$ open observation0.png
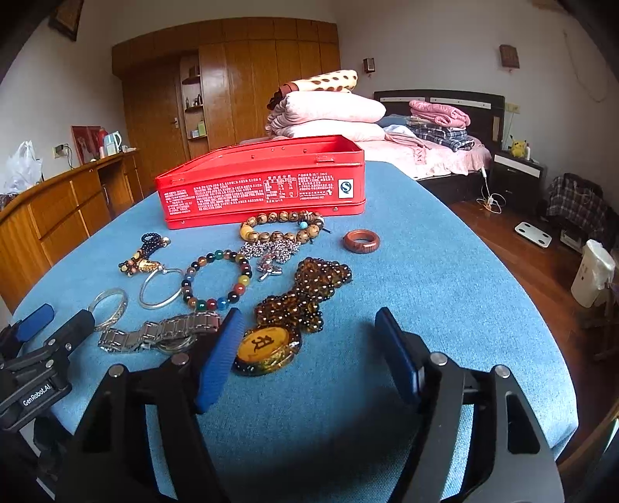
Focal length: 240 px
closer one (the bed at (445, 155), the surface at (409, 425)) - the surface at (409, 425)
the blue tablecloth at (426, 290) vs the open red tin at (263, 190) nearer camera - the blue tablecloth
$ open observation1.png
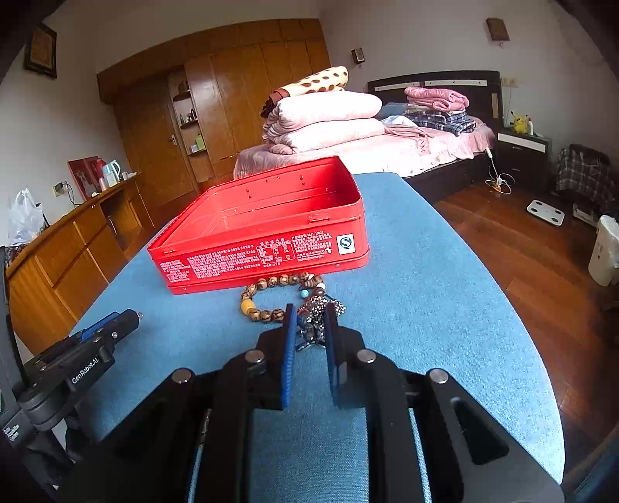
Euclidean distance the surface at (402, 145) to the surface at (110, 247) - 173.6 cm
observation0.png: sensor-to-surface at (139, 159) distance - 186.3 cm
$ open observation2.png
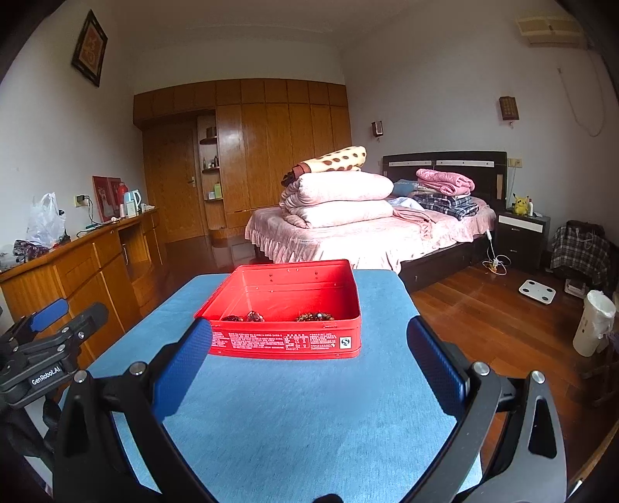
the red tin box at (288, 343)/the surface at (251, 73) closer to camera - the red tin box at (288, 343)
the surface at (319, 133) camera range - 362.4 cm
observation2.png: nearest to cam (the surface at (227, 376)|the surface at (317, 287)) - the surface at (227, 376)
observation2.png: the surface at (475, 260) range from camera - 168.9 cm
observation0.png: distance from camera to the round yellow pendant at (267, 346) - 10.9 cm
